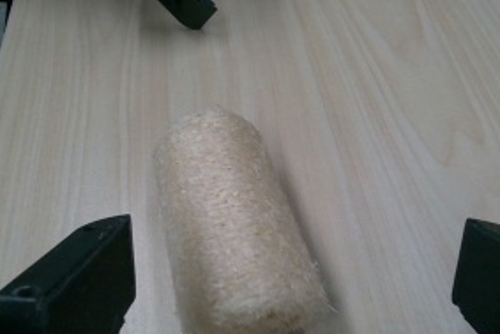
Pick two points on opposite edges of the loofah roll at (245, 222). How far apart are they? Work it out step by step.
True size: about 4.4 cm
Edges: (168, 248), (290, 207)
Size in pixels = sqrt((290 - 168)^2 + (248 - 207)^2) = 129 px
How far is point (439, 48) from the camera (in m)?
0.22
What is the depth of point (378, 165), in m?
0.18
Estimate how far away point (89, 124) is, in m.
0.21
